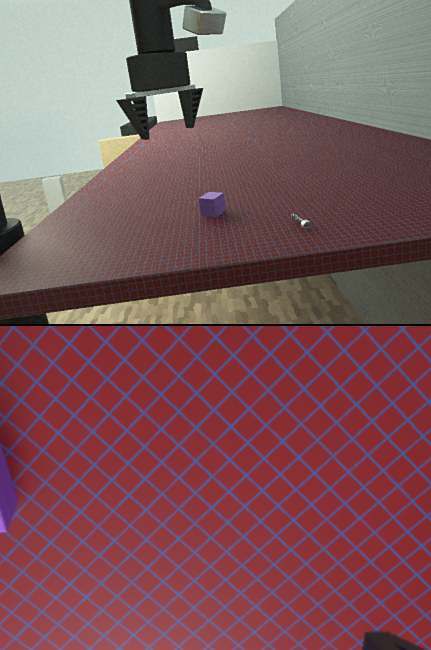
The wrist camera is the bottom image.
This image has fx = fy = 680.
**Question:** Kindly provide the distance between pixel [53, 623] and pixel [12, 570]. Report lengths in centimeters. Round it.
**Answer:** About 3 cm, straight-line.

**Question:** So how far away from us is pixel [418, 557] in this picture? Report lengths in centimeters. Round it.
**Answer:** 28 cm.

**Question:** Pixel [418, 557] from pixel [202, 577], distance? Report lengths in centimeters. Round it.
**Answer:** Estimated: 9 cm.

